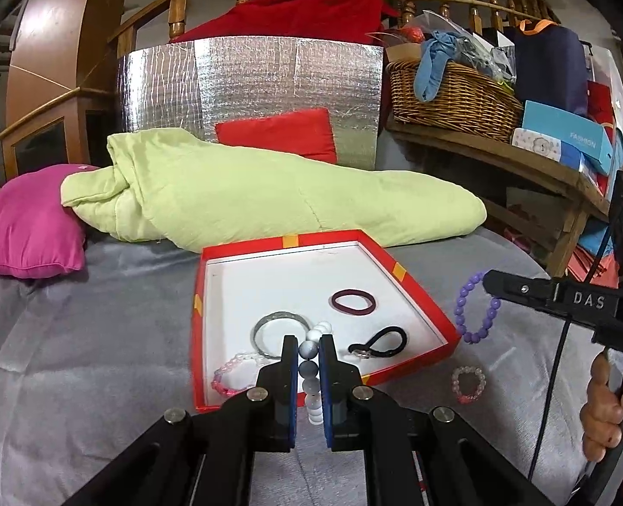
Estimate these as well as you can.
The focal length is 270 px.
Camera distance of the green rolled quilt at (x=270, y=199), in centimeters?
About 40.3cm
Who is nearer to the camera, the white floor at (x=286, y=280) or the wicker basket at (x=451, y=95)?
The white floor
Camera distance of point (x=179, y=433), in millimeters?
About 50mm
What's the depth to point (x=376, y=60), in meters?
About 0.810m
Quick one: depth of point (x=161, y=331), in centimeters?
About 27.4cm
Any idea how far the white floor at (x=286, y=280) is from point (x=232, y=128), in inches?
About 28.4in
